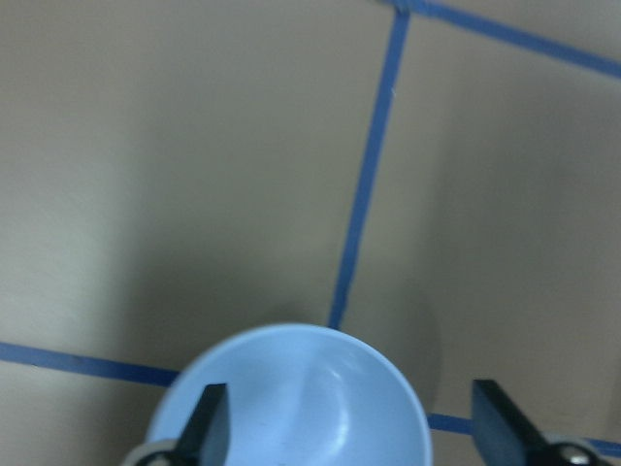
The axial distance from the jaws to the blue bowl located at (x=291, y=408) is 9.9 cm.
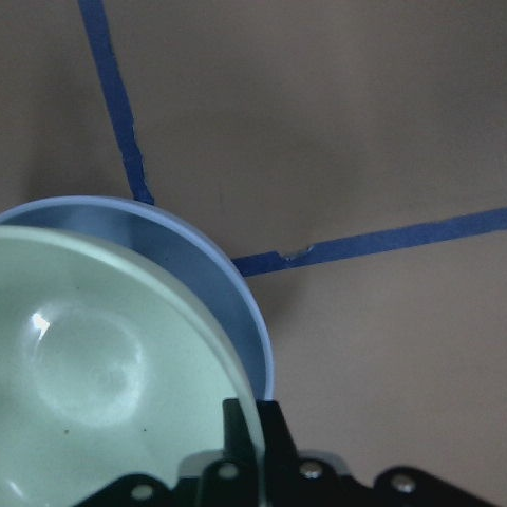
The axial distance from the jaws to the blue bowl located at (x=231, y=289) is 6.0 cm.
